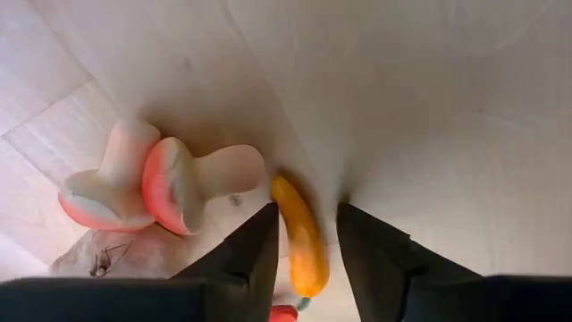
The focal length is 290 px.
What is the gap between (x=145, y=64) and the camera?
8.2 centimetres

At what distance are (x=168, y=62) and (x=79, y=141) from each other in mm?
48

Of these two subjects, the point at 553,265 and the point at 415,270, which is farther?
the point at 553,265

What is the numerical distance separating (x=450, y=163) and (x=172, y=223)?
8.6 cm

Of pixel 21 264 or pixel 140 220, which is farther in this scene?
pixel 21 264

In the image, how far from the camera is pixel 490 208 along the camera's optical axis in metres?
0.098

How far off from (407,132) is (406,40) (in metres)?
0.026

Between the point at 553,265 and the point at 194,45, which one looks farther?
the point at 553,265

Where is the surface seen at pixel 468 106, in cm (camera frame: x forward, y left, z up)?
(8.0, -5.0, 1.6)

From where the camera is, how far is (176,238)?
0.320 ft

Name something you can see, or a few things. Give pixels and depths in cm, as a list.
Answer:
- orange pepper (299, 237): 10.3 cm

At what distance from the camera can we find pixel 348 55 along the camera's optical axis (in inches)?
2.98

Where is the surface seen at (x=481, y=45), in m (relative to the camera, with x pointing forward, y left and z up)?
(0.071, -0.048, 0.030)

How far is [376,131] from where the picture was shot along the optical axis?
0.087m

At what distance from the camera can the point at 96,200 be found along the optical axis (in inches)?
3.17

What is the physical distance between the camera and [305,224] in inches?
4.00

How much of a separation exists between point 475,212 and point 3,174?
0.176 meters

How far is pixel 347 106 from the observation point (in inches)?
3.29
